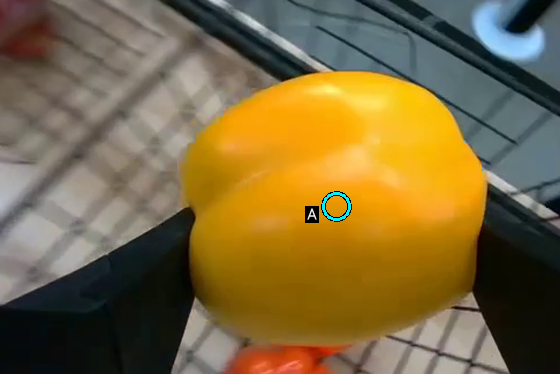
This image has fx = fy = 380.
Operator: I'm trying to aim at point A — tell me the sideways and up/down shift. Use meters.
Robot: Left 0.004 metres / up 0.019 metres.
